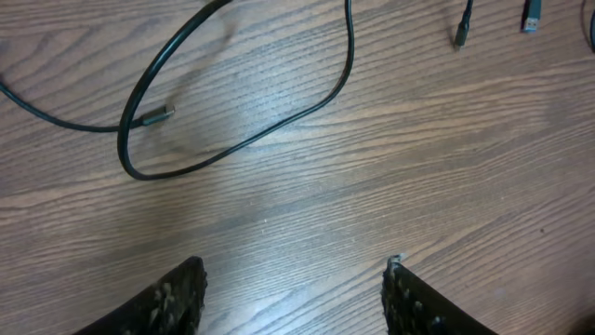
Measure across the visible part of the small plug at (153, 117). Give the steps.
True span ≈ 3.0 cm
Edge pixels: (141, 122), (174, 109)
Span in the image = sqrt((174 - 141)^2 + (122 - 109)^2) = 35 px
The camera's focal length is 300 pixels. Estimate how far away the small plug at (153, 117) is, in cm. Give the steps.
Distance = focal length * true span / span in the image = 300 * 3.0 / 35 = 25.7 cm
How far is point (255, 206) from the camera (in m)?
0.296
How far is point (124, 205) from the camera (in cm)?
26.9
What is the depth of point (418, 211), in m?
0.338
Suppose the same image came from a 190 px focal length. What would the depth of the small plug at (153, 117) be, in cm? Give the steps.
Distance = focal length * true span / span in the image = 190 * 3.0 / 35 = 16.3 cm
